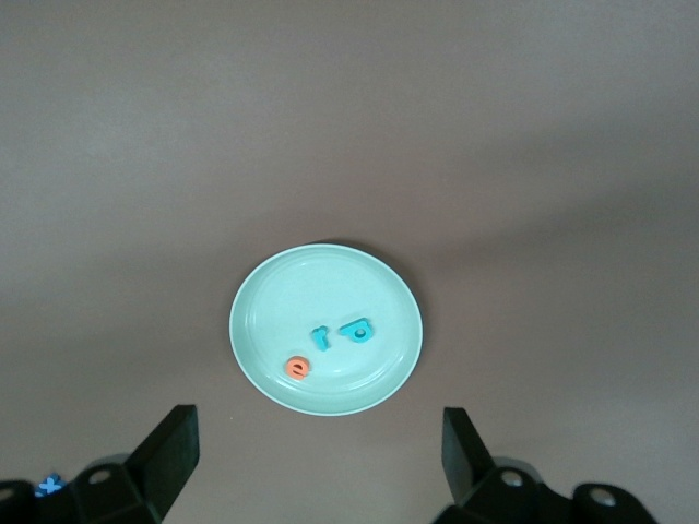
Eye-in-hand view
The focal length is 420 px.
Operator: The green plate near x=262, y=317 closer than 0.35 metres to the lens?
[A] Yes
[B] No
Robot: B
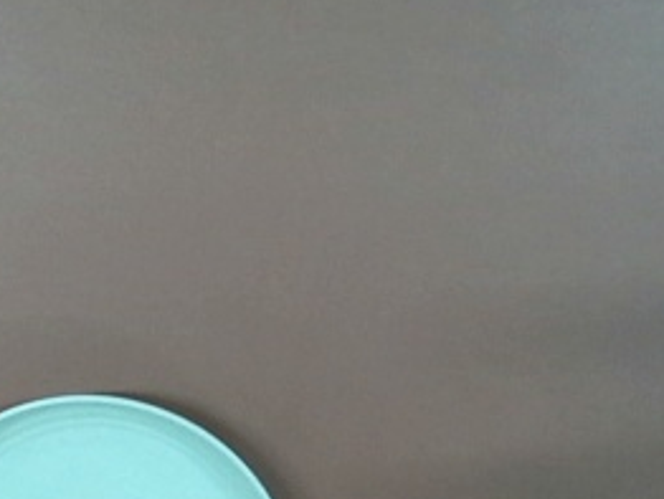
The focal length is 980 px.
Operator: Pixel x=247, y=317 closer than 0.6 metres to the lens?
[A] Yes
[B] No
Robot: A
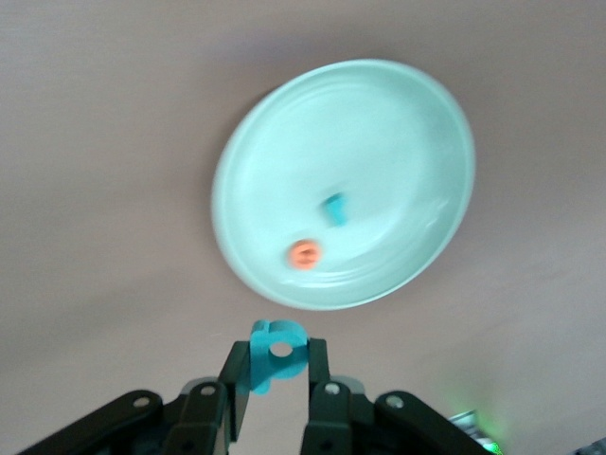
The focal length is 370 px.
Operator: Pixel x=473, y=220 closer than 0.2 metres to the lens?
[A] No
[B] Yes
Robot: A
